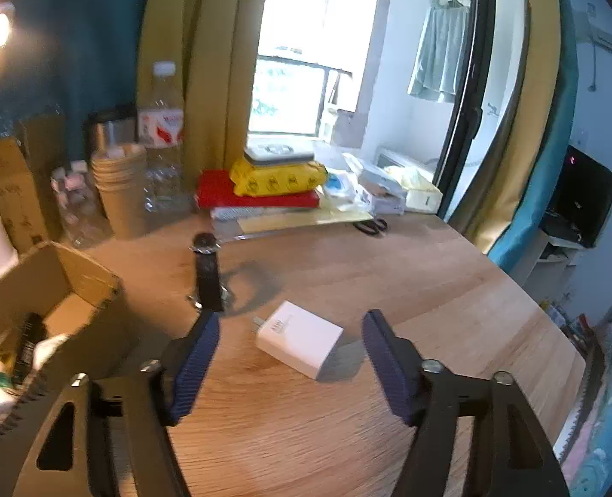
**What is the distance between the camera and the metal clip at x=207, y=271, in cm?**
21 cm

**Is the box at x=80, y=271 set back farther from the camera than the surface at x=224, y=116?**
no

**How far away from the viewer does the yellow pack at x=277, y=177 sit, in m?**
0.36 m

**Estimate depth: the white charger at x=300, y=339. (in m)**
0.20 m

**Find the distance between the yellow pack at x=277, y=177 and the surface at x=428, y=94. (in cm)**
160 cm

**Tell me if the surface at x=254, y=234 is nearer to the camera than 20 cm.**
no

